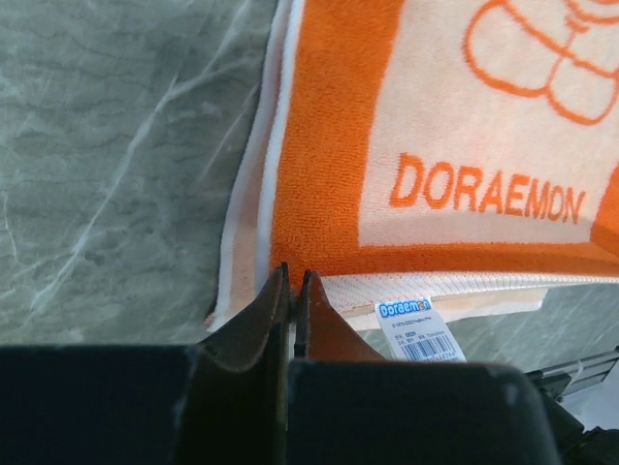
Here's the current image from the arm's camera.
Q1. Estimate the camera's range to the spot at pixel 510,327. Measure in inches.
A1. I'd estimate 16.0 in.

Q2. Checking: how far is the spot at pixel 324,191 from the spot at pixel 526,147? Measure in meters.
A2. My estimate is 0.149 m.

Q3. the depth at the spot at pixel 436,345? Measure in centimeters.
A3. The camera is 17.3 cm from the spot at pixel 436,345.

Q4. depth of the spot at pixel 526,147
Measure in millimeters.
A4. 252 mm.

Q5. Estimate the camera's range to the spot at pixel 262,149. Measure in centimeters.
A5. 18.0 cm, roughly.

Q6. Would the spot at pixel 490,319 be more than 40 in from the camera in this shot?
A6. No.

